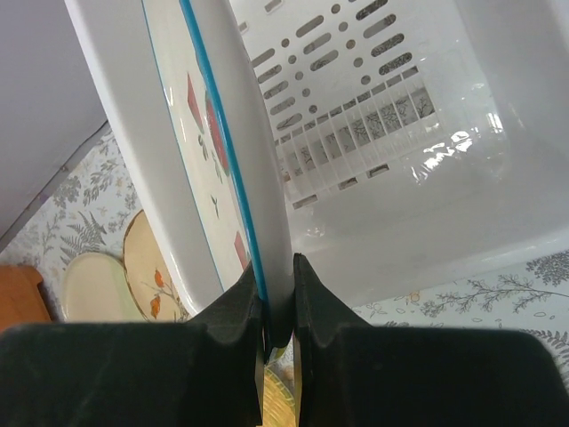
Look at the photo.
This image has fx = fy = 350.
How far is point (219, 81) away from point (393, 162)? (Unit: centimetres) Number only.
27.4
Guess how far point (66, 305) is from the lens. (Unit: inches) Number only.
23.7
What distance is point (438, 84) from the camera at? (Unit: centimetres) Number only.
30.7
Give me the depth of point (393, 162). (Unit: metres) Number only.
0.333
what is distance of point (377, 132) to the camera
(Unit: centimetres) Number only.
33.0
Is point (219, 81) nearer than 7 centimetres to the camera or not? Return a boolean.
False
